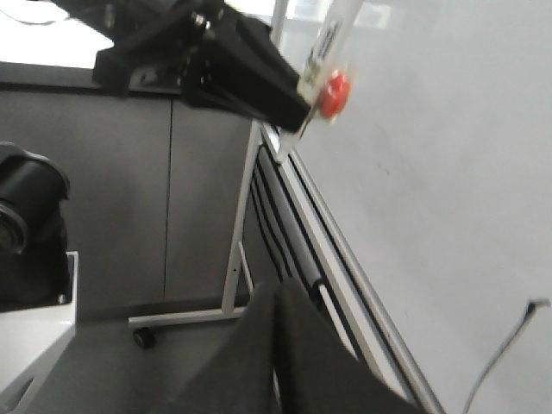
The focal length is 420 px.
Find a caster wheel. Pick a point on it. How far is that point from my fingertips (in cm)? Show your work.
Where the fingertips would meet: pixel (281, 312), depth ≈ 11.7 cm
Caster wheel: pixel (144, 338), depth ≈ 127.1 cm
Ahead = object depth - fingertip depth = 127.1 - 11.7 = 115.4 cm
Right of the fingertips ≈ -40.5 cm
Down from the fingertips ≈ 38.8 cm
Distance = √(ahead² + right² + down²) = √(115.4² + (-40.5)² + 38.8²) = 128.3 cm
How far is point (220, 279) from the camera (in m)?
1.250
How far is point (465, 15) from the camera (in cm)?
33.1
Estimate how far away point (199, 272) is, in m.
1.217
